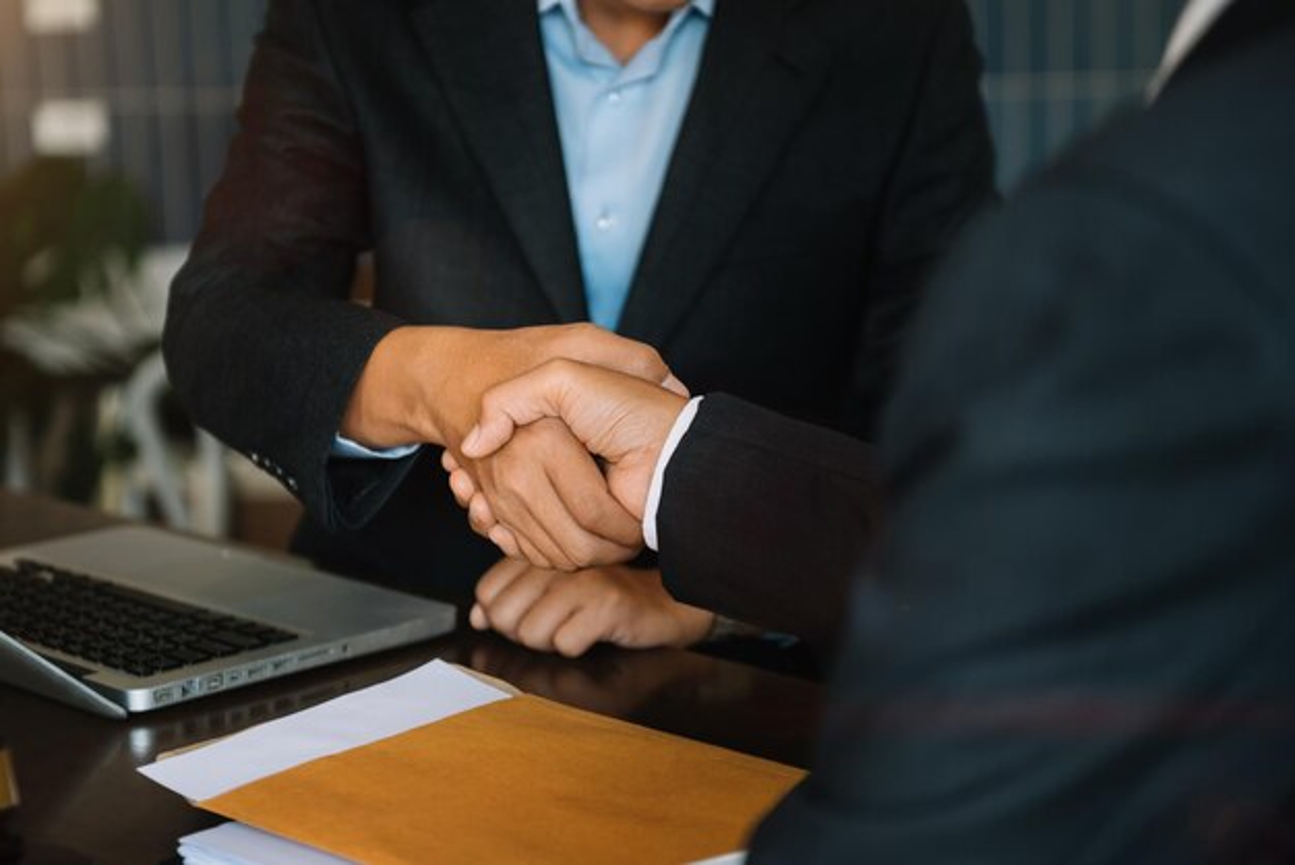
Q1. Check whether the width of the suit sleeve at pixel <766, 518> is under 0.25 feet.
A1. No.

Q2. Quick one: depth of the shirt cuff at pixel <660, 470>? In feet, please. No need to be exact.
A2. 5

